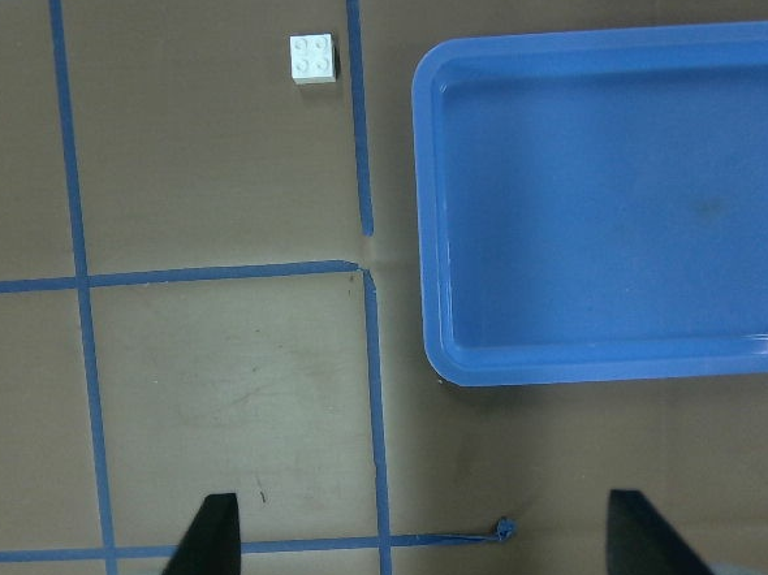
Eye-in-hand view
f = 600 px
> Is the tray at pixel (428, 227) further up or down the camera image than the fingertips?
up
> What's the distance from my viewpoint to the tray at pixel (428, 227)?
0.47 m
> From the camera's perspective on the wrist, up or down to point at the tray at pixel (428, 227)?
up
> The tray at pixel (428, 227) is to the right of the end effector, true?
yes
